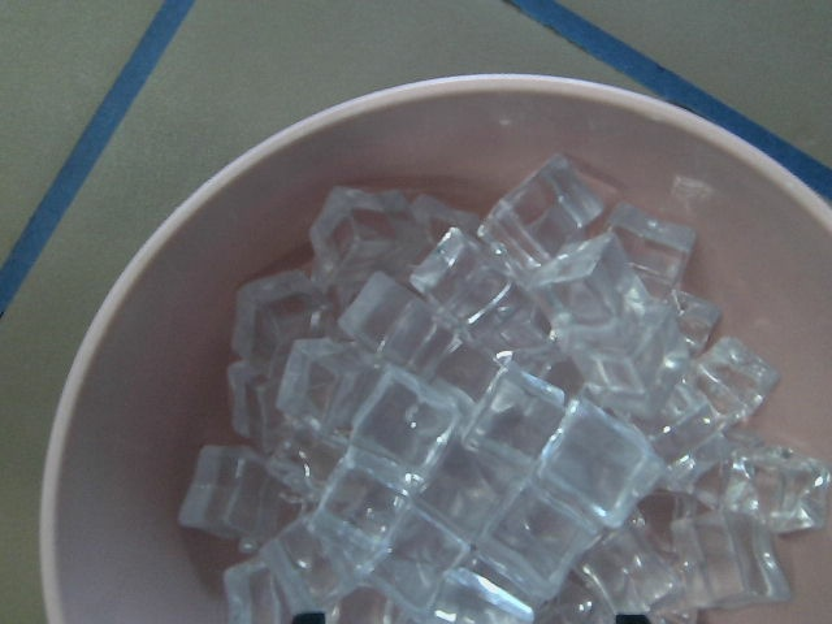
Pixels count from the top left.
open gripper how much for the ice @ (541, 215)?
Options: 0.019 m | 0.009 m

0.019 m

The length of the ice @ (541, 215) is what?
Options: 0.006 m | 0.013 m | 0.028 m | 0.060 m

0.028 m

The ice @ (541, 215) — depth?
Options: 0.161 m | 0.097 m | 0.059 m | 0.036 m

0.161 m

